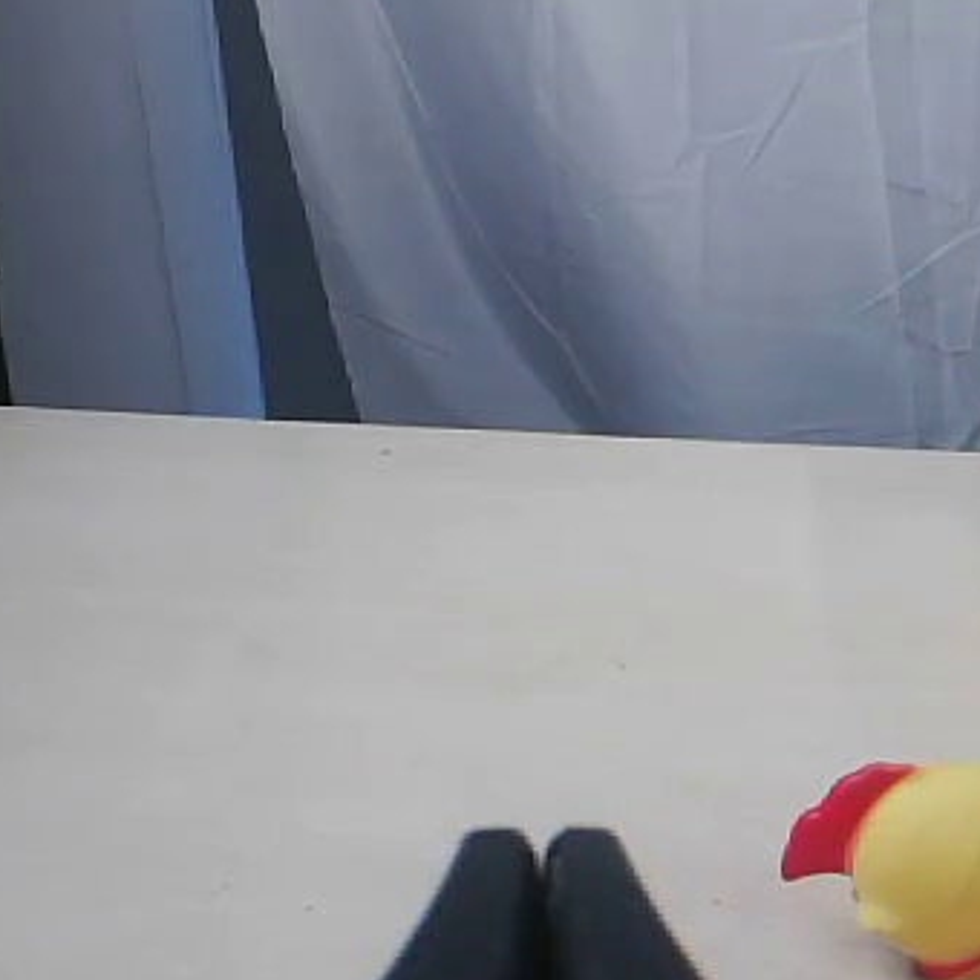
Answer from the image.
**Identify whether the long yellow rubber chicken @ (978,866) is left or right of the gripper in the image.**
Right.

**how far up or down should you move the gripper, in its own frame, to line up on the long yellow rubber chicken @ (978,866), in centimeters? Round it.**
Down by 12 cm.

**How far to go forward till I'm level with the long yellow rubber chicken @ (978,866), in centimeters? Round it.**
20 cm.

